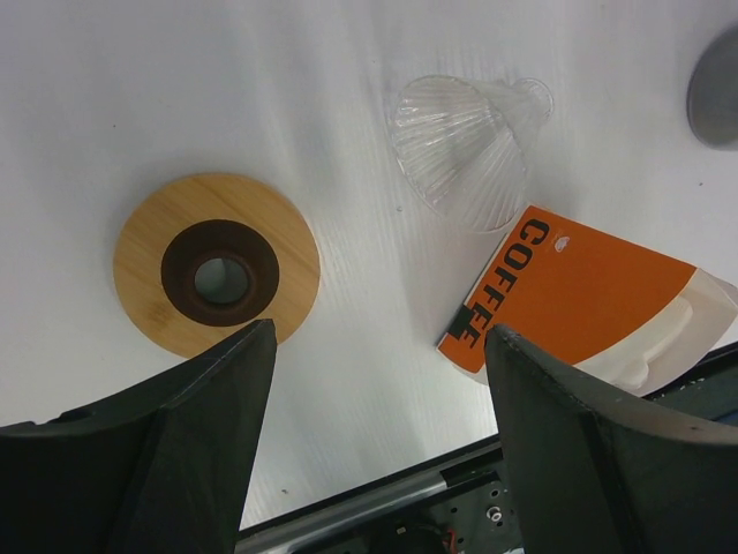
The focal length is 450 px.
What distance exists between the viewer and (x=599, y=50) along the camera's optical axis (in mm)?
301

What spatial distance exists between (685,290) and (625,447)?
21.1 centimetres

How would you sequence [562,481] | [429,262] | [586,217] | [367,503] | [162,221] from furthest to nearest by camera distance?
1. [367,503]
2. [586,217]
3. [429,262]
4. [162,221]
5. [562,481]

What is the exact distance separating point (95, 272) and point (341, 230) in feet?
0.494

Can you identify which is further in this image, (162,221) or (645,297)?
(162,221)

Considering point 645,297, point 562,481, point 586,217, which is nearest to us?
point 562,481

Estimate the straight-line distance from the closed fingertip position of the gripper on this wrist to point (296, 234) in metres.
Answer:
0.146

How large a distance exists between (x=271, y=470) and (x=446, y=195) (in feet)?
0.802

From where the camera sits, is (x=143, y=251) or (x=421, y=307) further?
(x=421, y=307)

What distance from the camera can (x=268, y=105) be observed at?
0.853 feet

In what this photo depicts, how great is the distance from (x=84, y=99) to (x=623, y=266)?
30.2 cm

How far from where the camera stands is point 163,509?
7.5 cm

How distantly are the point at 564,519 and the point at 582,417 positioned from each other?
0.076ft

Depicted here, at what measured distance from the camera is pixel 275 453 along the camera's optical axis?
34.1cm

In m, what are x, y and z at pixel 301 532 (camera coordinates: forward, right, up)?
(0.367, -0.060, -0.209)

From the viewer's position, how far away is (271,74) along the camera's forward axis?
0.255m

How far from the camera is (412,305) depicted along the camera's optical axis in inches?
12.97

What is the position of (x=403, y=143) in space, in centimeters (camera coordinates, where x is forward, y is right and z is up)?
(28.8, 1.8, 8.6)

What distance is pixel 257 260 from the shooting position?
0.890 ft

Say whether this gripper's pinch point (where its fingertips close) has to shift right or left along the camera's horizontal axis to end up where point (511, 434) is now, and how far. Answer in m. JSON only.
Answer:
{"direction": "right", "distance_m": 0.035}

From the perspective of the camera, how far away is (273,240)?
0.904 ft

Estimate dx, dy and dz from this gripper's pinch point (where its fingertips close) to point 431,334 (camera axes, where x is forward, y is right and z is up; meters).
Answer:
(0.193, 0.042, -0.024)

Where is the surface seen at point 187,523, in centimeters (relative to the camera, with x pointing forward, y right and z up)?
(8.5, -3.6, -4.7)

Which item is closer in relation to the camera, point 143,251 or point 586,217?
point 143,251

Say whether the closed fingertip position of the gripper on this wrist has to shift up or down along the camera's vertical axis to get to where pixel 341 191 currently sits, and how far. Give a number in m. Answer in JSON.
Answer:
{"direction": "up", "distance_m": 0.074}

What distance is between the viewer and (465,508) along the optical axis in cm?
40.5

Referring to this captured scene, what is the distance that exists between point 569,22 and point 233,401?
12.22 inches
